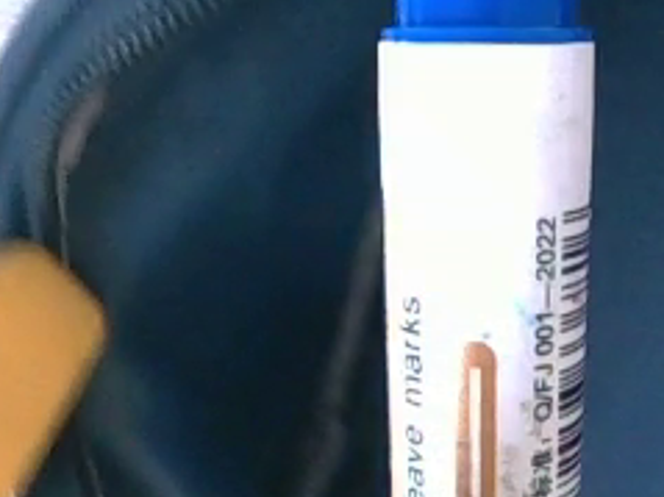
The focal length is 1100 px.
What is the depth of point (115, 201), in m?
0.14
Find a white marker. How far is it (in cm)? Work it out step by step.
Pixel: (487, 359)
Endpoints: (393, 488), (579, 488)
Apparent size = 579 - 393 = 186 px
True size ≈ 1.3 cm
Depth = focal length × true size / apparent size = 1100 × 1.3 / 186 = 7.7 cm
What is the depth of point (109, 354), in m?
0.16
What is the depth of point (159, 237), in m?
0.15
